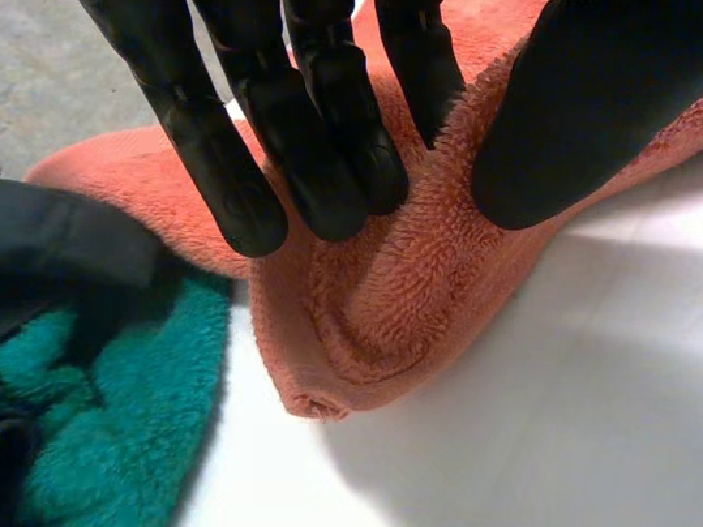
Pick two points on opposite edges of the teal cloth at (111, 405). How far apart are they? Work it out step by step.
Real size ~ 6.0 cm
Edges: (22, 405), (213, 405)
Apparent size = 213 - 22 = 191 px
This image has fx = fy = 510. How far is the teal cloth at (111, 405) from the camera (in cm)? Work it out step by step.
Distance from the camera = focal length * real size / apparent size = 510 * 6.0 / 191 = 16.0 cm
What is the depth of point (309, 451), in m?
0.128
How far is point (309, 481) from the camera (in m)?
0.122
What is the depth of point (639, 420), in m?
0.089
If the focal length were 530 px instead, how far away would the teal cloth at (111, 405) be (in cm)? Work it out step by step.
Distance from the camera = focal length * real size / apparent size = 530 * 6.0 / 191 = 16.6 cm
